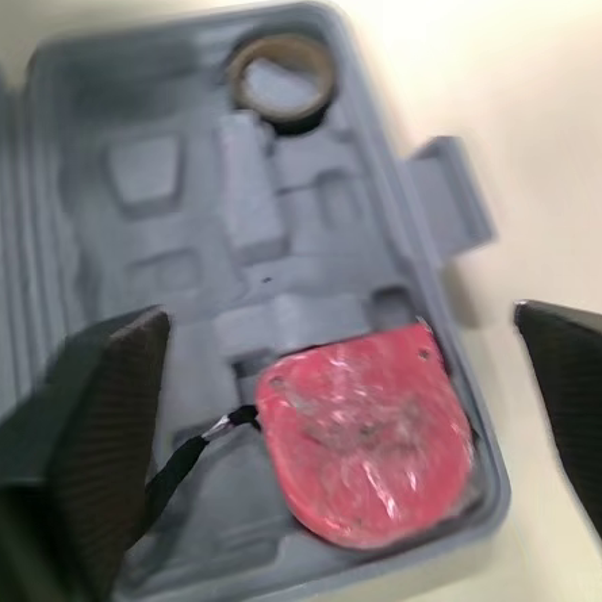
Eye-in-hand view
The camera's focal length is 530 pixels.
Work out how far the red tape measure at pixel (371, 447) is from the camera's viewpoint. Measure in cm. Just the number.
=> 15.0
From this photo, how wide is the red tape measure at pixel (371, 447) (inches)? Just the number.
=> 2.3
